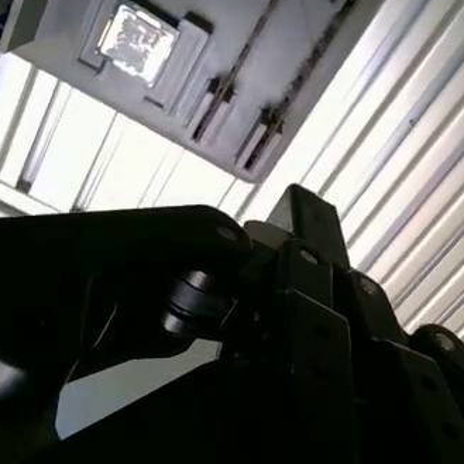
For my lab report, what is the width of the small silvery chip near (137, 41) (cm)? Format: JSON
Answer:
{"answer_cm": 3.7}
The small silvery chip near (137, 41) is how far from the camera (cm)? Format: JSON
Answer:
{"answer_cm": 31.4}
